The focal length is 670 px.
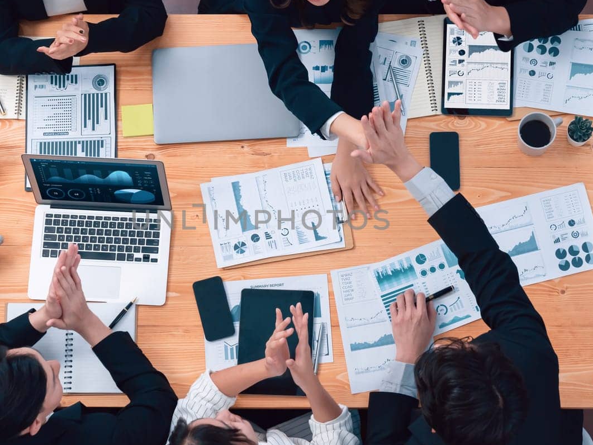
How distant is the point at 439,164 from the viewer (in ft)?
5.76

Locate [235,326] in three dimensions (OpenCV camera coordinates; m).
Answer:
(-0.15, 0.26, 1.66)

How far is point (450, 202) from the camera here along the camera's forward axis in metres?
1.55

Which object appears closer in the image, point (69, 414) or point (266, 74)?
point (69, 414)

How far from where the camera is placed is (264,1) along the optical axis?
1.74 metres

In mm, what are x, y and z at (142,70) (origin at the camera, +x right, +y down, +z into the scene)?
(-422, -419, 1810)

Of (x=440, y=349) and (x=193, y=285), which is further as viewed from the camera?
(x=193, y=285)

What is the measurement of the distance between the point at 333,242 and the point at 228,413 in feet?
1.63

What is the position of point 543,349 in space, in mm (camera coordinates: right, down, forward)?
(540, 277, 1497)

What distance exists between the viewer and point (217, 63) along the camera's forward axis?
180 cm

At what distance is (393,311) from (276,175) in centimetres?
46

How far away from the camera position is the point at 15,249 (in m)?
1.68

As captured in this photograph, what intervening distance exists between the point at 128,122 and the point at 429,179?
80 cm

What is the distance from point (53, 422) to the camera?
144 cm

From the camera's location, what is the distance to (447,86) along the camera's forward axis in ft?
5.94

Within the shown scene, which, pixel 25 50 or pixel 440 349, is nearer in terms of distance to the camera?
pixel 440 349

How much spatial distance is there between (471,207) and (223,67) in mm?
747

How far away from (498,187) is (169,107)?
889 millimetres

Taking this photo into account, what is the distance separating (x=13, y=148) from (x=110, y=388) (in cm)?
69

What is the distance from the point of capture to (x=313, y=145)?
1.78m

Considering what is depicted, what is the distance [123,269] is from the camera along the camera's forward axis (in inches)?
66.0
